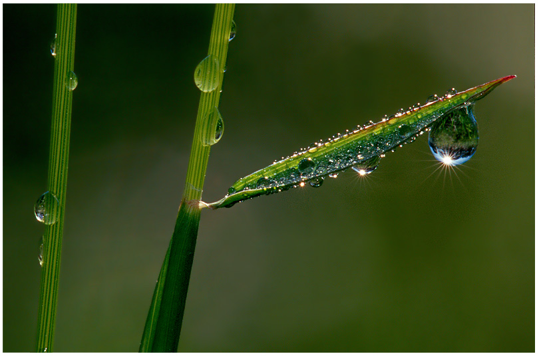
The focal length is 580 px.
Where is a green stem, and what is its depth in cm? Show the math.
Position in the image: (187, 212)
Opposite edges: (158, 351), (227, 4)
Size in pixels = √((227 − 158)² + (351 − 4)²) = 354 px
Physical size ≈ 2.2 cm
Depth = focal length × physical size ÷ size in pixels = 580 × 2.2 ÷ 354 = 3.6 cm
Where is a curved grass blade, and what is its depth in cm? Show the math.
Position in the image: (351, 147)
Opposite edges: (207, 206), (514, 75)
Size in pixels = √((514 − 207)² + (206 − 75)²) = 334 px
Physical size ≈ 2.1 cm
Depth = focal length × physical size ÷ size in pixels = 580 × 2.1 ÷ 334 = 3.6 cm
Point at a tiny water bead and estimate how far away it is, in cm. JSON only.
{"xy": [454, 137], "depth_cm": 4.1}
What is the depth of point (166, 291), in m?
0.04
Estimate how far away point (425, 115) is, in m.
0.04
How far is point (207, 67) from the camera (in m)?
0.04
